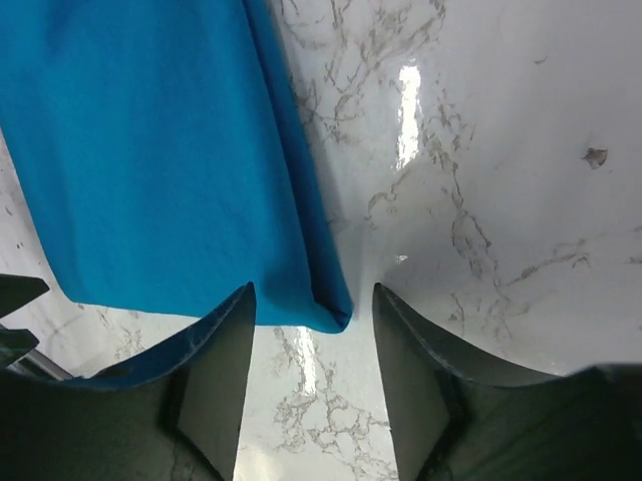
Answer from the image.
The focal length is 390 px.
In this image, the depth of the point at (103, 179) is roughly 8.4 inches.
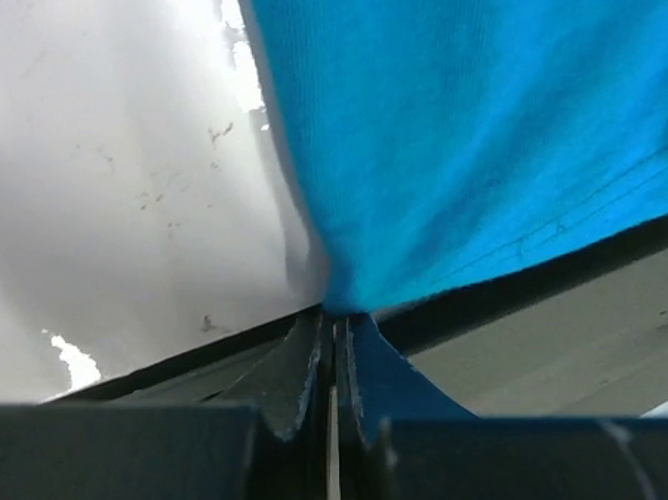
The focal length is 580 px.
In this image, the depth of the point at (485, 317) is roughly 6.2 inches.
